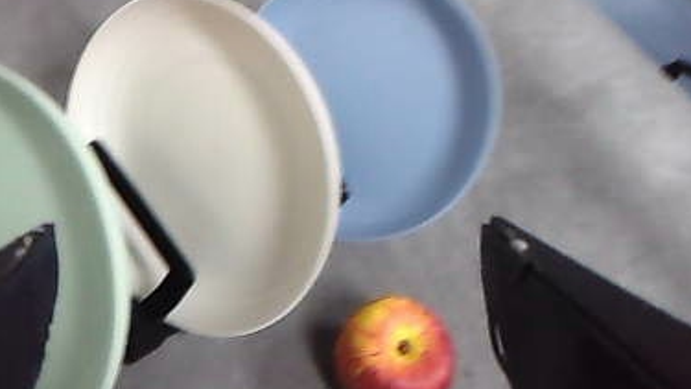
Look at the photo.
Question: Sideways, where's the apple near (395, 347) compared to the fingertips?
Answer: Measured sideways from the fingers, the position of the apple near (395, 347) is 7.4 centimetres to the right.

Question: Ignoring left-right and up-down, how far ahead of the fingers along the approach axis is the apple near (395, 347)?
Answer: Counting only the direction the gripper points, the apple near (395, 347) is ahead of the jaw tips by 31.9 centimetres.

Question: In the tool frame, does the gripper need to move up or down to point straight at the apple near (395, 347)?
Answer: In the tool frame, the vertical direction toward the apple near (395, 347) is down.

